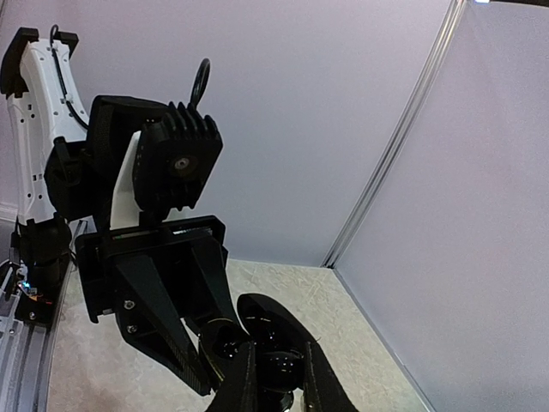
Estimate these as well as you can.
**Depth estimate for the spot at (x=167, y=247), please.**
15.9 cm

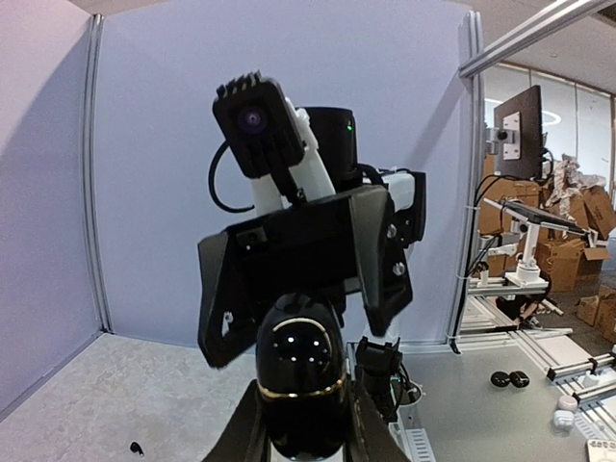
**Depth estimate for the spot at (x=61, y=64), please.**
60.9 cm

